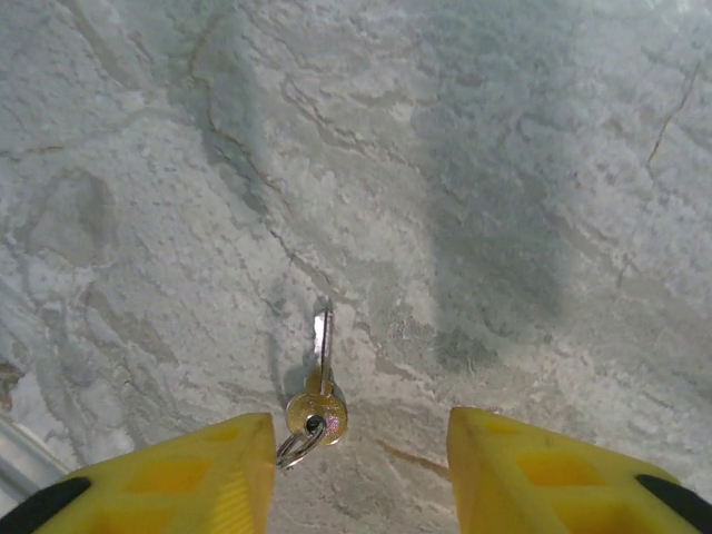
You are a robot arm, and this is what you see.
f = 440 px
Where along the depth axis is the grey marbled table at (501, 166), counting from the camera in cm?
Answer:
About 9.7 cm
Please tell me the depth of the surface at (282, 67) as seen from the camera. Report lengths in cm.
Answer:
About 11.1 cm
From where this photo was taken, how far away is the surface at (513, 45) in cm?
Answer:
About 9.6 cm
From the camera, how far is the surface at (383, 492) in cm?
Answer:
About 10.7 cm
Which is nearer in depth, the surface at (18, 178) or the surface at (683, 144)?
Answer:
The surface at (683, 144)
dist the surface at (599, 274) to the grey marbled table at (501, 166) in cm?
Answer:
About 3.1 cm
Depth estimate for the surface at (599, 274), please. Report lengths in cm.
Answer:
About 9.2 cm
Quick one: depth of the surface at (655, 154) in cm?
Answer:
About 8.9 cm
